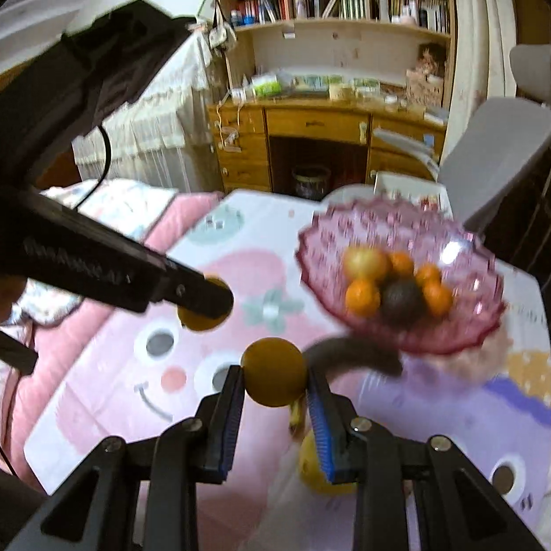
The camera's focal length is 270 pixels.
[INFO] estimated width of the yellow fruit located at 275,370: 2.8cm
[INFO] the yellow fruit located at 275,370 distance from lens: 11.7cm
